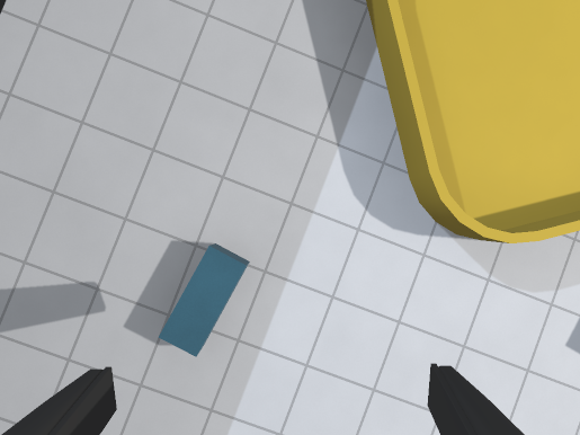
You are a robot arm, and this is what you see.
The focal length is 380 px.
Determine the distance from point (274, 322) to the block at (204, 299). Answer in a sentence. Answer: The estimated distance from the block at (204, 299) to point (274, 322) is 4.6 centimeters.
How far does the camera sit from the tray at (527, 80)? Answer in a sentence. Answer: Measured from the camera, the tray at (527, 80) is 22.8 centimeters away.
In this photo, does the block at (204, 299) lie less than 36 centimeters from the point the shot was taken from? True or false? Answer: true
